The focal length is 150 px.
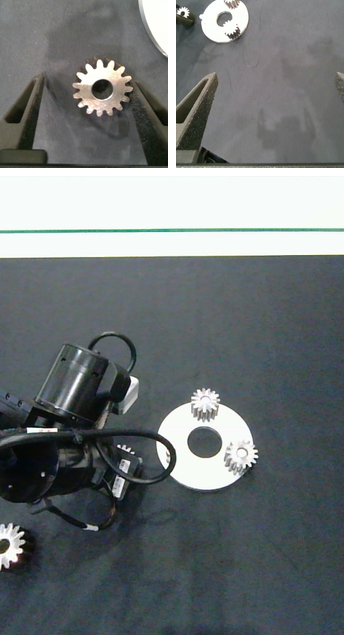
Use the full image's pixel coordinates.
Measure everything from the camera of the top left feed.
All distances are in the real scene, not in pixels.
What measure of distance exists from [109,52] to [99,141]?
3.36 inches

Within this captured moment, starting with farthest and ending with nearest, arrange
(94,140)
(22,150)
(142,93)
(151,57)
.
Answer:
(94,140) → (151,57) → (142,93) → (22,150)

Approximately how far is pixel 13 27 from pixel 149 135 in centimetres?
12.2

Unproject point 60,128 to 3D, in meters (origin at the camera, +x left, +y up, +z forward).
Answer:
(0.022, -0.043, 0.145)

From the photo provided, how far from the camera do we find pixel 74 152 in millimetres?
154

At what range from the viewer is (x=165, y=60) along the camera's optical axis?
0.130 m

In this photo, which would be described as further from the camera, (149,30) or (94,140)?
(94,140)

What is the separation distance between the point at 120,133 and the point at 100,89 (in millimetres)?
53

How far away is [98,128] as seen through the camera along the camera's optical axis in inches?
5.75

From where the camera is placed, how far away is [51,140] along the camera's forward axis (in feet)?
0.487

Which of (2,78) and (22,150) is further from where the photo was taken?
(2,78)

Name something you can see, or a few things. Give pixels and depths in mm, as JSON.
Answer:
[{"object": "smaller gear", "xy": [103, 90], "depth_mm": 125}]

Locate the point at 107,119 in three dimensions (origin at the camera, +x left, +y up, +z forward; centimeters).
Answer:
(-2.1, -3.3, 14.3)

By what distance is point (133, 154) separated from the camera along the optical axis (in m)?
0.156

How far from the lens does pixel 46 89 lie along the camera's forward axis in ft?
0.435

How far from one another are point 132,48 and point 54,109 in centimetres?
8.5

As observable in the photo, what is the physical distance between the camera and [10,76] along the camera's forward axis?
0.420 ft

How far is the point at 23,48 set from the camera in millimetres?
122
